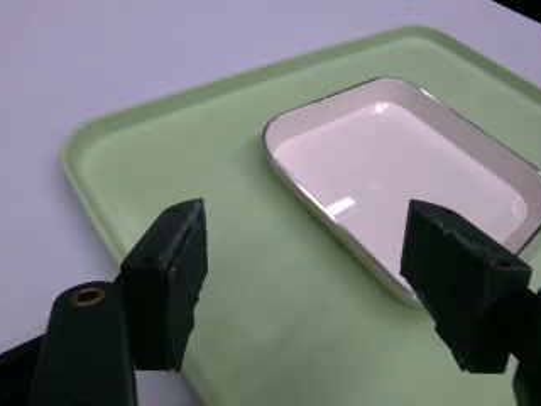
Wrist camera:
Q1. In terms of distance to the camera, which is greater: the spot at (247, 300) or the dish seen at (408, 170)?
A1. In this photo, of the spot at (247, 300) and the dish seen at (408, 170), the more distant one is the dish seen at (408, 170).

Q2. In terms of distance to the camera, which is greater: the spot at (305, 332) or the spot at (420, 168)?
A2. In this photo, of the spot at (305, 332) and the spot at (420, 168), the more distant one is the spot at (420, 168).

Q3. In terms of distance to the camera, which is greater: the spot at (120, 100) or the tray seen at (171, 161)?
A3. In this photo, of the spot at (120, 100) and the tray seen at (171, 161), the more distant one is the spot at (120, 100).

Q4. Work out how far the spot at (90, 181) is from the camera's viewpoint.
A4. The camera depth at the spot at (90, 181) is 0.207 metres.

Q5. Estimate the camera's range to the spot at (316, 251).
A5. In camera coordinates, the spot at (316, 251) has a depth of 0.200 metres.

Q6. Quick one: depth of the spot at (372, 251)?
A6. The distance between the lens and the spot at (372, 251) is 0.205 metres.

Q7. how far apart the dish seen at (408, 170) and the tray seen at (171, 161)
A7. Going straight from the dish seen at (408, 170) to the tray seen at (171, 161) covers 0.158 metres.

